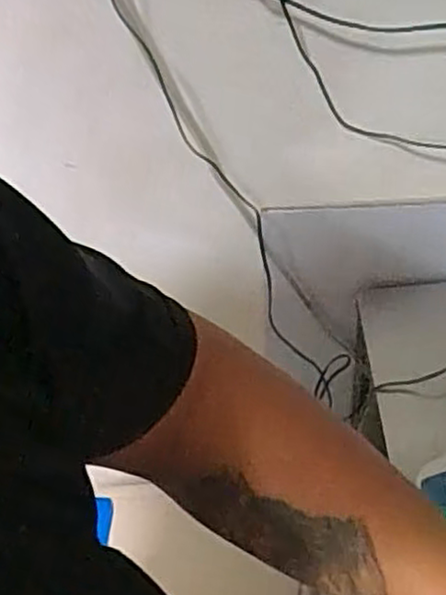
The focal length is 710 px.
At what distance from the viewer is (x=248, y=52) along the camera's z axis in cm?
53.7

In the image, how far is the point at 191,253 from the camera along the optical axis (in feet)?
2.167

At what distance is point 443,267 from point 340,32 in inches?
10.82

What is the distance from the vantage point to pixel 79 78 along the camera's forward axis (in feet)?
1.817

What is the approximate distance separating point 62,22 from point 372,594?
43.2 cm

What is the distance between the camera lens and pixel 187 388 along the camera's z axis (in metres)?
0.360

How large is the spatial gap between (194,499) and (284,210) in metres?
0.337

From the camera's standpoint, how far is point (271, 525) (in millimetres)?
356

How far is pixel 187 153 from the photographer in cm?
57.5

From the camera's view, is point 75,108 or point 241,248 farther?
point 241,248

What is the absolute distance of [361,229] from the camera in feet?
2.193

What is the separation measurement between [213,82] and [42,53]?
13.2cm

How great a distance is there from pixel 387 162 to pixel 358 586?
0.386m

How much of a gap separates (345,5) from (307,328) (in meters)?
0.333

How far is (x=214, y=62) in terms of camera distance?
546mm

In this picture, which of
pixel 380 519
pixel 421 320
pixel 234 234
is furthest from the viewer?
pixel 421 320

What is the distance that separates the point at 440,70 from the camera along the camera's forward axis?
22.57 inches

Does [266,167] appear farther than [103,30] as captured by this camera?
Yes

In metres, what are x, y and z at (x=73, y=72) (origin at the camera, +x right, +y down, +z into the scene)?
(-0.115, -0.174, 0.550)

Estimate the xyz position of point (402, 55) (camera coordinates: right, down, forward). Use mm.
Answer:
(141, -190, 550)

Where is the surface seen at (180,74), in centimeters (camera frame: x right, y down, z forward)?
(-3.3, -17.5, 55.6)

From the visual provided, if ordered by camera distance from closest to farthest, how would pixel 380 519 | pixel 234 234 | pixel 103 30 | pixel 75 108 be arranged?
pixel 380 519 < pixel 103 30 < pixel 75 108 < pixel 234 234
